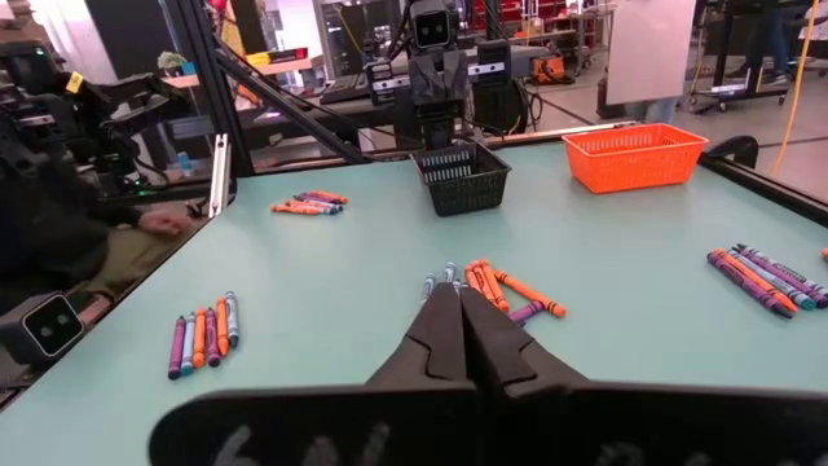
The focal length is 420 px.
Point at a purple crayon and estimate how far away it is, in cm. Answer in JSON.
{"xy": [752, 289], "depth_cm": 34.3}
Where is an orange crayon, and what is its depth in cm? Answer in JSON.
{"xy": [559, 311], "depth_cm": 34.8}
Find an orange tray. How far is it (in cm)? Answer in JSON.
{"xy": [642, 155], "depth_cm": 53.4}
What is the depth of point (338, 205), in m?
0.602
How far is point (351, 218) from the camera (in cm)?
56.9
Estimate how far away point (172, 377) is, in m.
0.335
